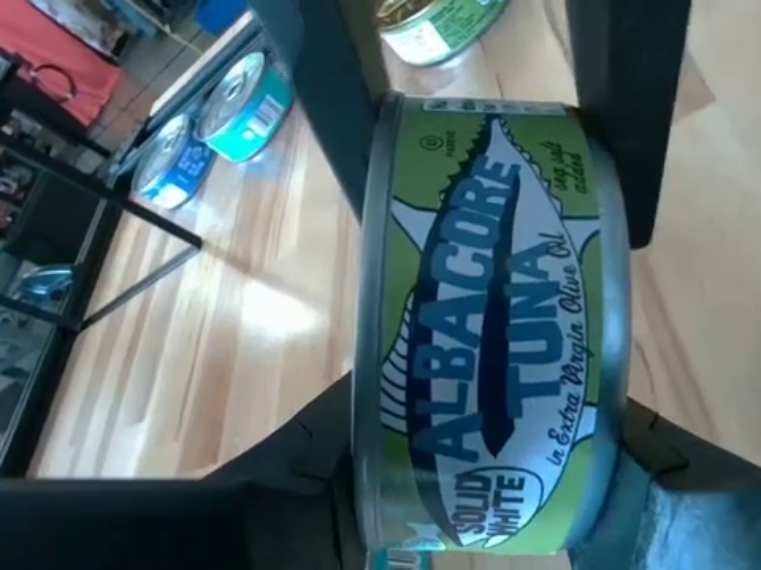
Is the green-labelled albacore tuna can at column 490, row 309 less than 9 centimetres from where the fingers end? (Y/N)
Y
